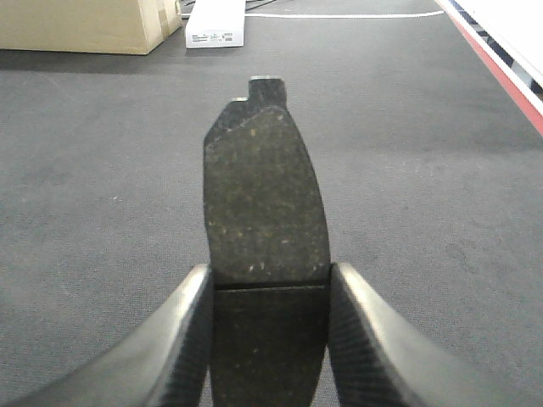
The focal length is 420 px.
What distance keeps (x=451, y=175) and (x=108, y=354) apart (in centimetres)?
57.3

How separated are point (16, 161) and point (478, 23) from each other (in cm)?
107.9

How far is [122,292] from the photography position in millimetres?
426

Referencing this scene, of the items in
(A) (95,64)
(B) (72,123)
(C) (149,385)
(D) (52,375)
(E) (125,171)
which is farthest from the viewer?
(A) (95,64)

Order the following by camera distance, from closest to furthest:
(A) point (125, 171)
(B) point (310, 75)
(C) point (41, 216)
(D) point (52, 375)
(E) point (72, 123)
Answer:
(D) point (52, 375) < (C) point (41, 216) < (A) point (125, 171) < (E) point (72, 123) < (B) point (310, 75)

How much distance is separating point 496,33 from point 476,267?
74.9 cm

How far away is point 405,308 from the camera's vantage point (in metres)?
0.40

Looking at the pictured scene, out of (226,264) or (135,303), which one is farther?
(135,303)

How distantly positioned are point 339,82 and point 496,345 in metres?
0.59

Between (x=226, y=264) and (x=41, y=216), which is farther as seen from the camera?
(x=41, y=216)

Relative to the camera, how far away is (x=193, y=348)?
92mm

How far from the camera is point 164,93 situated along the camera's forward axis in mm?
819

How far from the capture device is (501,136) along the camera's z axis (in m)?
0.66

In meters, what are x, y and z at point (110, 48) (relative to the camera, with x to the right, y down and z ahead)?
(-0.379, -0.335, 0.995)

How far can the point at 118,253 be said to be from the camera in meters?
0.47

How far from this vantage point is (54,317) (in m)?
0.41

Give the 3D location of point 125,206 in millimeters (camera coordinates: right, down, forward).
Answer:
(-186, 21, 538)

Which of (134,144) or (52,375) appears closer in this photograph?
(52,375)

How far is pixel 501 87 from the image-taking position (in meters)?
0.80

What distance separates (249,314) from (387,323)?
43mm

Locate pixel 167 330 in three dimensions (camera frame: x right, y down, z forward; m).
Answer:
(-0.022, 0.029, 0.087)

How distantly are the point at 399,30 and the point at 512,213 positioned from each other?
74.3 cm

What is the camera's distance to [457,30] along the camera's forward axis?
1075mm
